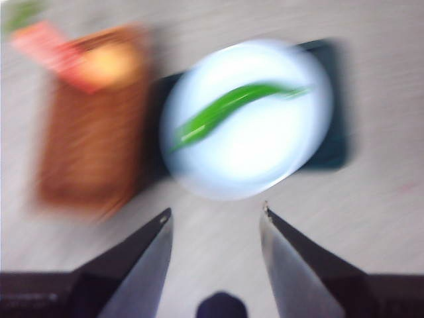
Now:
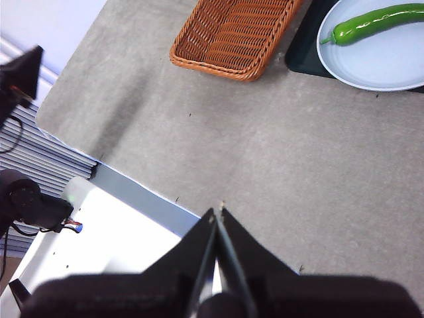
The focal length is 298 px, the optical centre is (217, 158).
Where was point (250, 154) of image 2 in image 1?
hidden
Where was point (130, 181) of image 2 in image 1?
out of view
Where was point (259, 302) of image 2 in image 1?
on the gripper
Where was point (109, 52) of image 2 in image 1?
out of view
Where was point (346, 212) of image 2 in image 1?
out of view
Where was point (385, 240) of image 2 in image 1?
out of view
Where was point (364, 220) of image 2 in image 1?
out of view
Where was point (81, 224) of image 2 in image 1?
out of view
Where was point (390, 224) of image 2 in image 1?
out of view
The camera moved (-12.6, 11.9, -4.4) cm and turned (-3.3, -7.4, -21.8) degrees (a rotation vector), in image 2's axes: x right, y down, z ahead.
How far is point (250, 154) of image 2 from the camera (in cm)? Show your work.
Match in image 1: hidden, so can't triangulate
Depth ~ 45.3 cm
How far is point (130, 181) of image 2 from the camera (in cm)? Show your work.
Match in image 1: out of view, so can't triangulate
Depth ~ 56.9 cm
